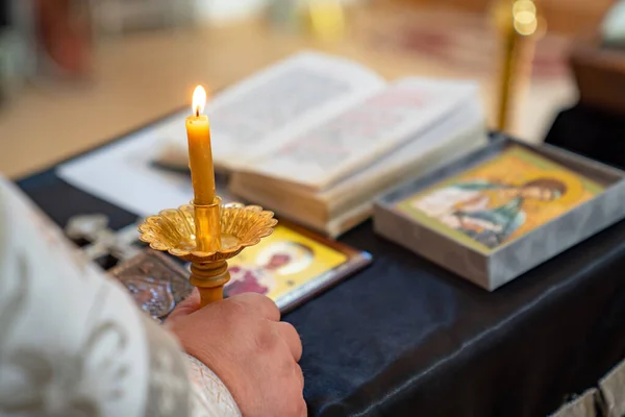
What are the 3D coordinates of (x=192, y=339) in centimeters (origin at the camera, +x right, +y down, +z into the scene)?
(-9, 9, 59)

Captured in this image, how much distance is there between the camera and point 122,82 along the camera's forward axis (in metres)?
2.80

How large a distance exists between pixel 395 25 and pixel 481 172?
2.44 meters

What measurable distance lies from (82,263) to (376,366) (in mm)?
342

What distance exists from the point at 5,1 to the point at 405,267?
7.51 feet

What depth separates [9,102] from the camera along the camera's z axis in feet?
8.91

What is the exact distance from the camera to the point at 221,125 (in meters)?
1.09

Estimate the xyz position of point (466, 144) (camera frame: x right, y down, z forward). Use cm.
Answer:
(19, -8, 101)

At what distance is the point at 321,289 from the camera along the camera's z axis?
2.61 feet

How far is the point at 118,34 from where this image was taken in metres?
3.19

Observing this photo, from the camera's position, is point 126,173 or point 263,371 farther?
point 126,173

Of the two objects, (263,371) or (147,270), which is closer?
(263,371)

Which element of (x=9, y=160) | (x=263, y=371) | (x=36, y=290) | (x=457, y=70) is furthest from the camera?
(x=457, y=70)

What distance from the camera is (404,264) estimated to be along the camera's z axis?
32.9 inches

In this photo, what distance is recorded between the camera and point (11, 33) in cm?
274

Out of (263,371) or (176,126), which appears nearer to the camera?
(263,371)

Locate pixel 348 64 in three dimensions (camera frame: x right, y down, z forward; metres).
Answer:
(0.05, -0.21, 1.20)

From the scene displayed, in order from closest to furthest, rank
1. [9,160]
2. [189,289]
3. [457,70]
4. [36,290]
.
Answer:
[36,290] < [189,289] < [9,160] < [457,70]

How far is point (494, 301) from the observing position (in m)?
0.77

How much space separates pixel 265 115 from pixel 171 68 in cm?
188

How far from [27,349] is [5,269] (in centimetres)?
4

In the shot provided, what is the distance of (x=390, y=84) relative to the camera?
112 centimetres

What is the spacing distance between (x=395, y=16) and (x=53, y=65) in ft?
4.52
